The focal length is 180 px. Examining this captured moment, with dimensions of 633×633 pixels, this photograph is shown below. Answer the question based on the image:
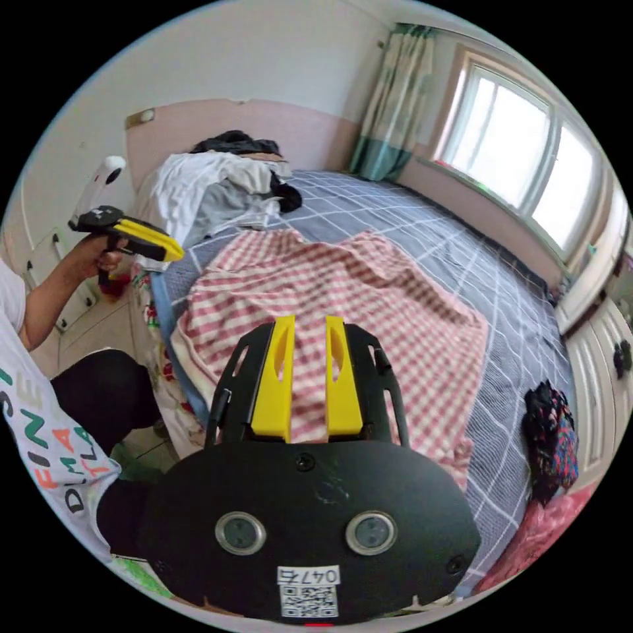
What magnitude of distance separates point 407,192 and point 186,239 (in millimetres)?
1719

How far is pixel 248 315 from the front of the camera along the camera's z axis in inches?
10.95

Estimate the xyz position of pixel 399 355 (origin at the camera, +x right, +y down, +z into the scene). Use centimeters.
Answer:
(15.0, 6.7, 32.1)

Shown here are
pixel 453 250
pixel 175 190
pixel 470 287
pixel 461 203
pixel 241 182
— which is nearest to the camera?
pixel 175 190

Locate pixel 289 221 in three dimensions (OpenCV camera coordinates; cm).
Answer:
(-9.1, -30.7, 53.4)

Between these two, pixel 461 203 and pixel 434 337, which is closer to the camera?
pixel 434 337

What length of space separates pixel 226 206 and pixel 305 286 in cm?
37.2

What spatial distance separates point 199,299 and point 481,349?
0.616m

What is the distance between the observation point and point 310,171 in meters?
1.173

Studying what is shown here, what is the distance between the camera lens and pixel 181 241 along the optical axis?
1.170 feet

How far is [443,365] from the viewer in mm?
321

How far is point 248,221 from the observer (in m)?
0.471

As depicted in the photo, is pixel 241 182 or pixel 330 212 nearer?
pixel 241 182

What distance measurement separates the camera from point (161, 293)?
285mm

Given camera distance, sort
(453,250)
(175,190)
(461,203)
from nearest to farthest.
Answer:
(175,190) → (453,250) → (461,203)

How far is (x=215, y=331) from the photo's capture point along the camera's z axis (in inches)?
9.99

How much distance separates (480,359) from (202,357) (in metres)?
0.556

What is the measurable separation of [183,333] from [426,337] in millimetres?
454

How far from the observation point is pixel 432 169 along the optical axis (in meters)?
1.057

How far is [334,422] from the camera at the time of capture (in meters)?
0.061

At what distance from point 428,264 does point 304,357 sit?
1.819 feet

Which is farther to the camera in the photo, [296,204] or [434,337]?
[296,204]

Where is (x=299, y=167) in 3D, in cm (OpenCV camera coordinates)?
(-14.8, -118.6, 115.5)
